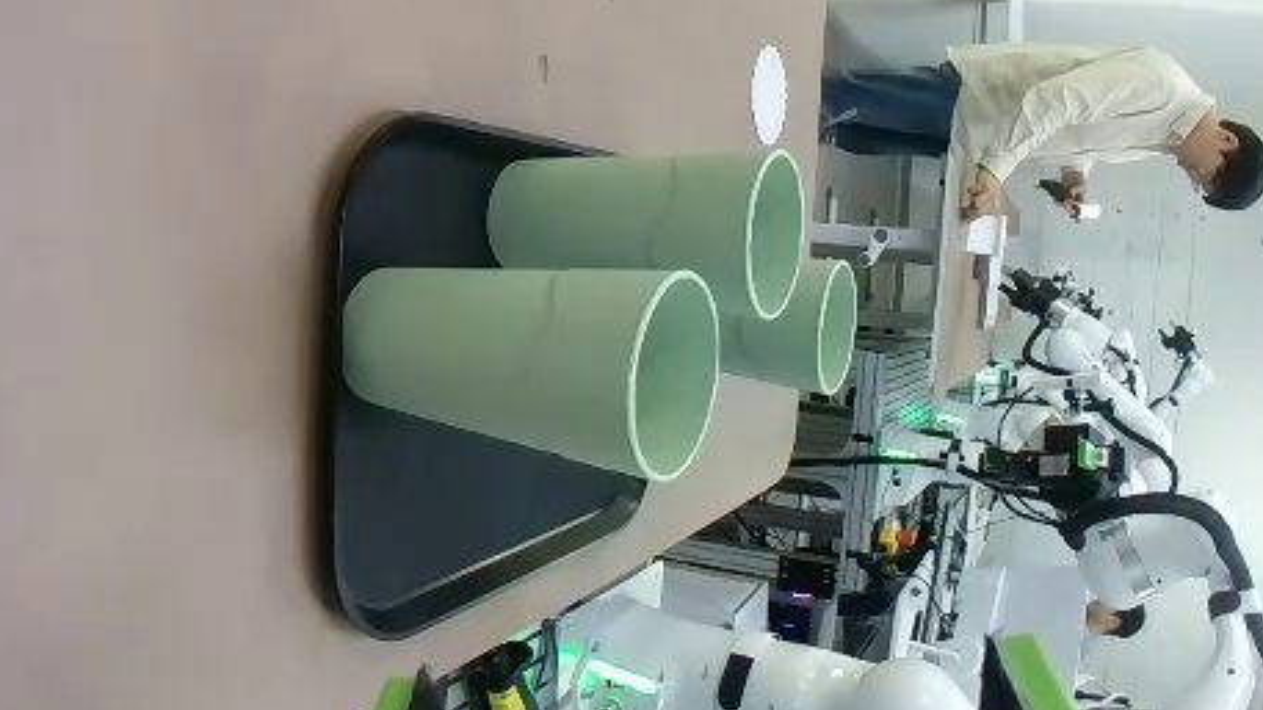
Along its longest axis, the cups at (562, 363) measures 17.2 centimeters.
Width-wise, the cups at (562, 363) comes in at 7.4 centimeters.
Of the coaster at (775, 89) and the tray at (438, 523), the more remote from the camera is the coaster.
